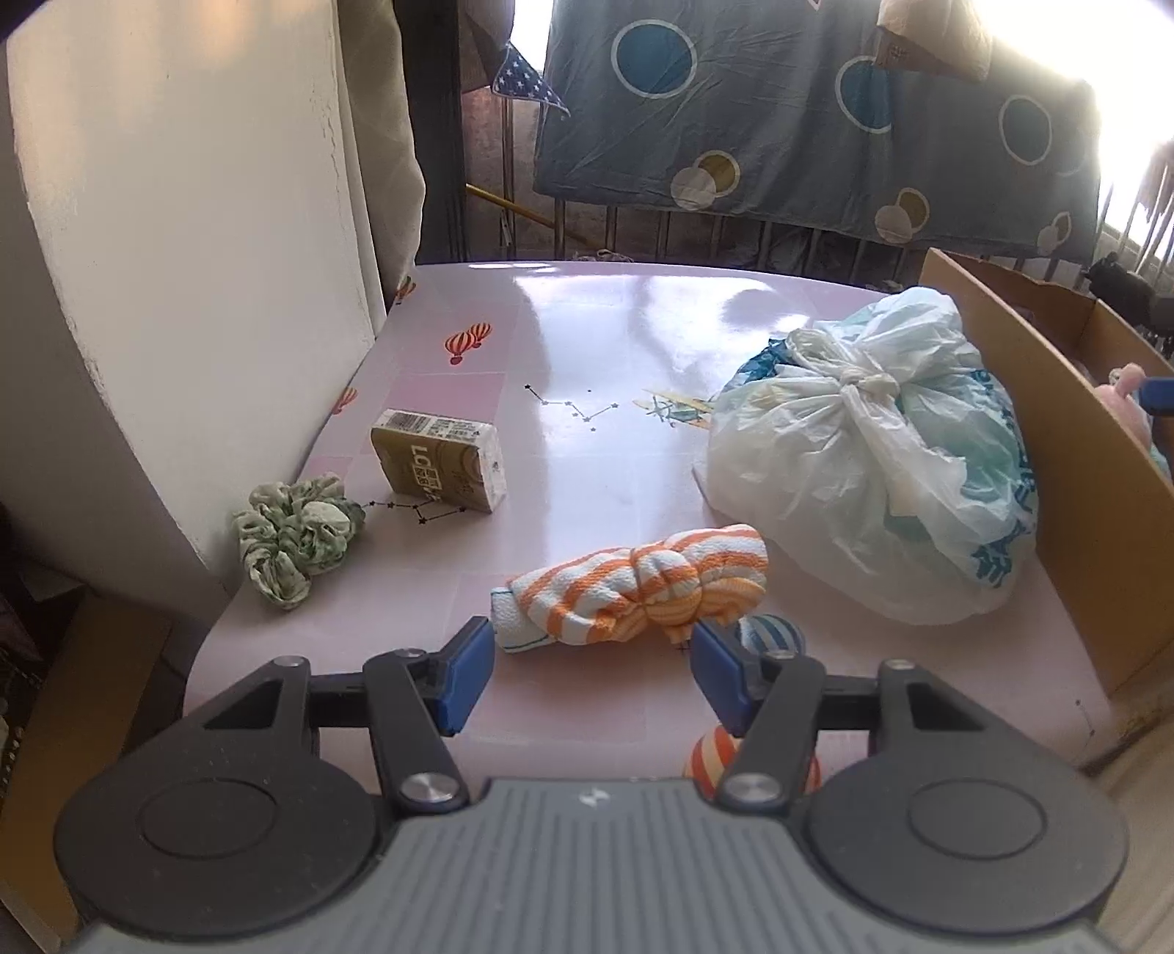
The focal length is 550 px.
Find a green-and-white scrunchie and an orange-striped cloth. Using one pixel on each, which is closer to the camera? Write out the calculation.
Green-and-white scrunchie: at (295, 534), depth ~ 27.1 cm
Orange-striped cloth: at (679, 581), depth ~ 23.3 cm
Compare the depths: 23.3 < 27.1
Closer: orange-striped cloth
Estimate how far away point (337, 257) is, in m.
0.377
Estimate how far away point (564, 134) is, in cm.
118.2
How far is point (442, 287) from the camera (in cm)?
53.0
